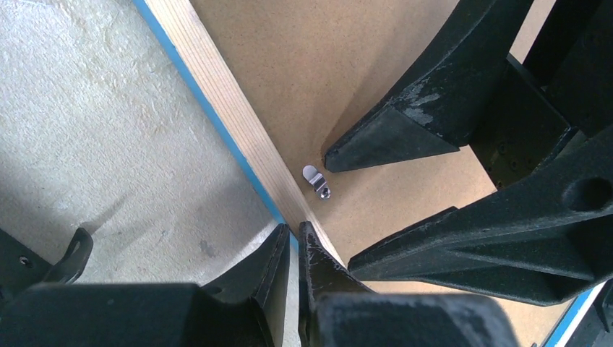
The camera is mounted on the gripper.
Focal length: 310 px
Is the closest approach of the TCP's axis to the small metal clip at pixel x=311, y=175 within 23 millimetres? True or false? True
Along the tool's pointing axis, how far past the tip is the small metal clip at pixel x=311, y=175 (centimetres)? 2.7 centimetres
